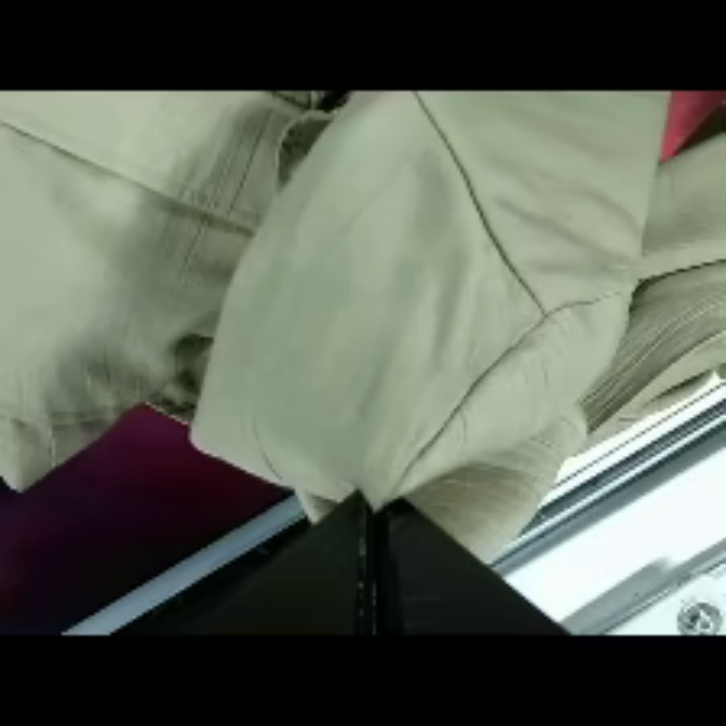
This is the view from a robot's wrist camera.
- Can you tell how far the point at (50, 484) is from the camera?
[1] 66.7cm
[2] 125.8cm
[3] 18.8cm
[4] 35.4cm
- [4]
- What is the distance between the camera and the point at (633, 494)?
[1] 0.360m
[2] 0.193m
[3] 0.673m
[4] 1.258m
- [1]
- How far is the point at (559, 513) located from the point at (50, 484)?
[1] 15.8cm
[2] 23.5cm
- [2]
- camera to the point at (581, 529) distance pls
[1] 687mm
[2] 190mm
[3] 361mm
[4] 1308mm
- [3]
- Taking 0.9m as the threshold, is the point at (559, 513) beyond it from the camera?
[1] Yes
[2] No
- [2]
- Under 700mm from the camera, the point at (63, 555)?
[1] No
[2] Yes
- [2]
